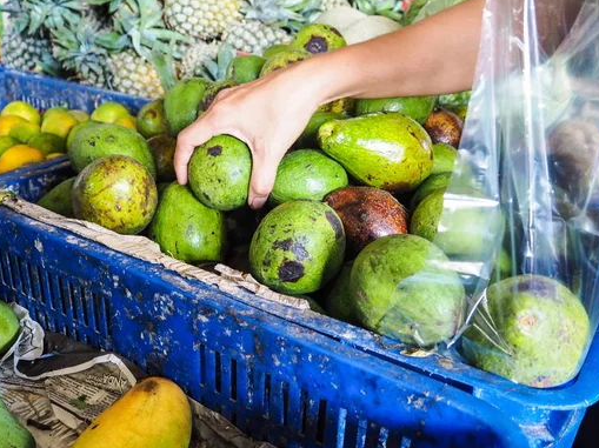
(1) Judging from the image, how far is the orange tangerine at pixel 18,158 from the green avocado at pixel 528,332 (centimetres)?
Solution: Roughly 73 cm
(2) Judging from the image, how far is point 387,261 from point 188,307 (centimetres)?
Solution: Roughly 18 cm
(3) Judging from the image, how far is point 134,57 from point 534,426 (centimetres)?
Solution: Roughly 116 cm
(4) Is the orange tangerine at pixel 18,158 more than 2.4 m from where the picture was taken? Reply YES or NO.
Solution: NO
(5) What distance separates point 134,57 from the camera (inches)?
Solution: Roughly 63 in
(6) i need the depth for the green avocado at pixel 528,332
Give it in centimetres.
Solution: Roughly 70 cm
